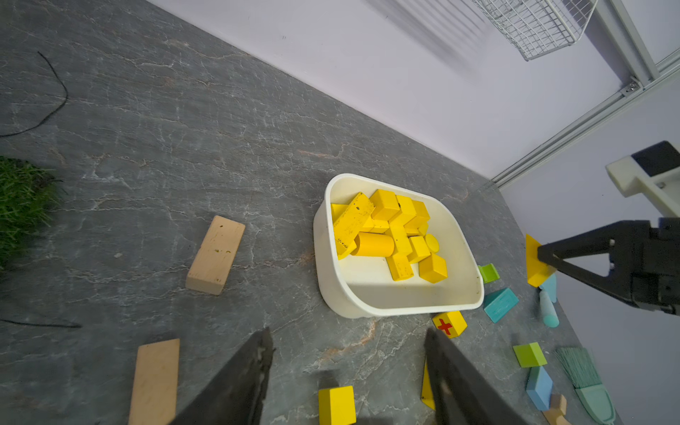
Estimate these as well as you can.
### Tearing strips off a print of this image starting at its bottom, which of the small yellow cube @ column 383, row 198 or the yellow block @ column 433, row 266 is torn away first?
the yellow block

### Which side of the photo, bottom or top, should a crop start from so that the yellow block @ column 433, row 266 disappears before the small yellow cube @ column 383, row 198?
bottom

